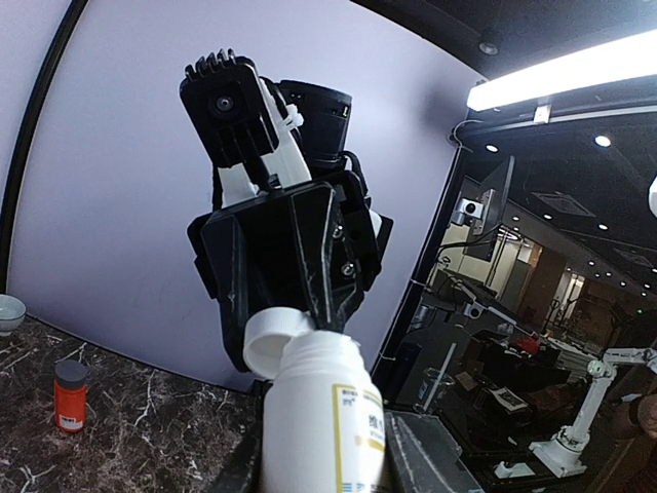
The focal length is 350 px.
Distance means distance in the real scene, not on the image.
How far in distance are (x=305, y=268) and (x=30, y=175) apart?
873 mm

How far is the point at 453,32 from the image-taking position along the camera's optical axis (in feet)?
6.915

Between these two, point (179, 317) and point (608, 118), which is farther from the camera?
point (179, 317)

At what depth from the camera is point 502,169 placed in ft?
2.221

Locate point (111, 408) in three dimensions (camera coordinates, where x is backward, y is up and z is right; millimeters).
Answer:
(-506, -284, -371)

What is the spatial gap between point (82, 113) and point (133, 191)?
233mm

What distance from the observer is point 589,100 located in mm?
381

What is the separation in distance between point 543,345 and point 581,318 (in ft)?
5.236

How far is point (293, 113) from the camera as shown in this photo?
0.179 metres

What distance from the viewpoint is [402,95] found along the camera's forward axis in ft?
2.453

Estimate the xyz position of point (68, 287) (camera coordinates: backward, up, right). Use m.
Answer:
(-0.696, -0.094, -0.607)

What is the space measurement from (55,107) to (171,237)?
0.440 metres

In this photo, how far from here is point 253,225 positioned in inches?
6.77

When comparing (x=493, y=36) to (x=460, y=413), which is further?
(x=460, y=413)

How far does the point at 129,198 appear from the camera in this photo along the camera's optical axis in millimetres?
692

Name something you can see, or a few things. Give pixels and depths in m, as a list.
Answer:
- white pill bottle (323,410): 0.076 m

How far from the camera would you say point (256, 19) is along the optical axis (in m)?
0.663

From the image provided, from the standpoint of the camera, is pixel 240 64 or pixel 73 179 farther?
pixel 73 179
